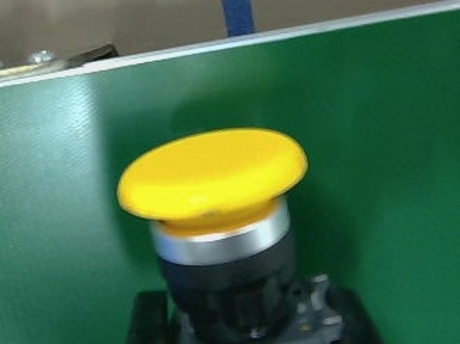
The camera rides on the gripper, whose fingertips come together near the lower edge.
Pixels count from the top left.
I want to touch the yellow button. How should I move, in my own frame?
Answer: Should be 9 millimetres to the left, 42 millimetres up and 21 millimetres back.
